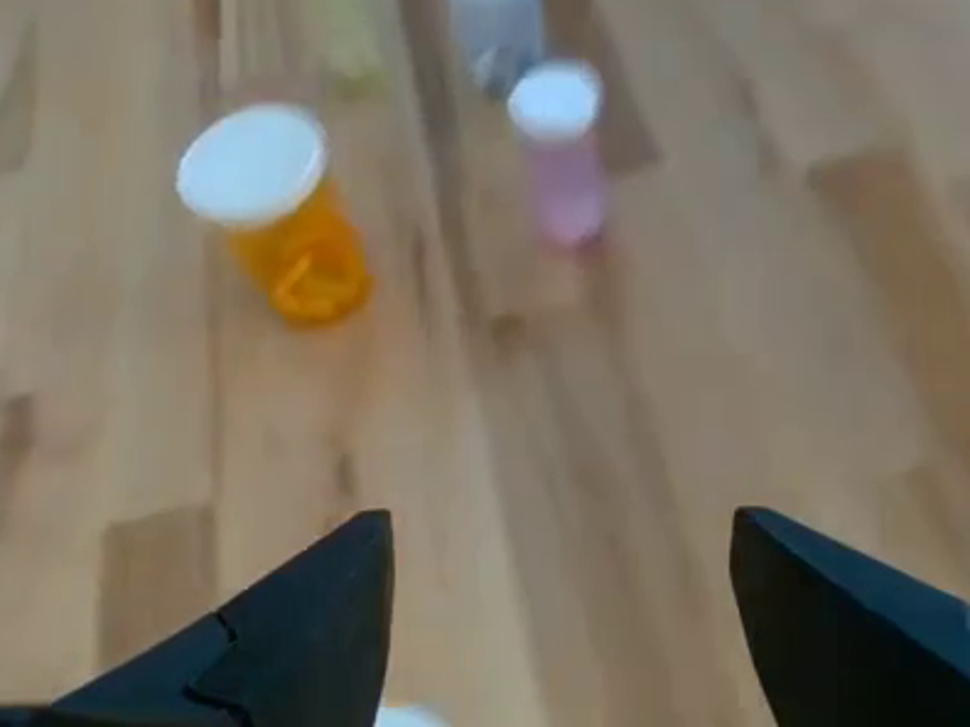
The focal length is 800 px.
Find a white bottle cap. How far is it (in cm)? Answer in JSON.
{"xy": [558, 97], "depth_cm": 23.9}
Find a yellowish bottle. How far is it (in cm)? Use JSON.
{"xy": [256, 185], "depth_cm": 23.6}
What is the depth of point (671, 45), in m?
0.329
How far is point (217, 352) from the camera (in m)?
0.292
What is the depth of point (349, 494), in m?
0.256
